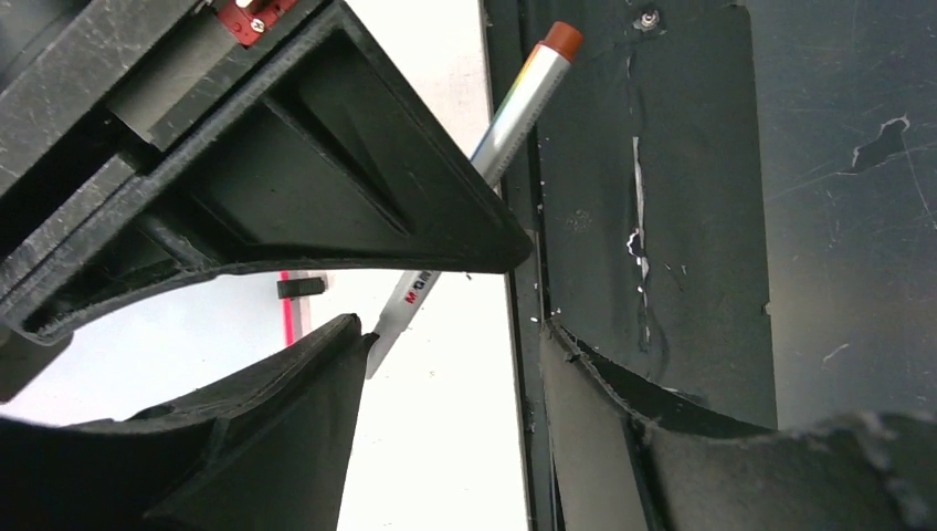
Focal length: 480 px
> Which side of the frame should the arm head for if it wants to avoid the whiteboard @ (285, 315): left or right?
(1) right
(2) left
1
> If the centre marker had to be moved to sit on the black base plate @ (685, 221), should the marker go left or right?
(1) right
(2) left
1
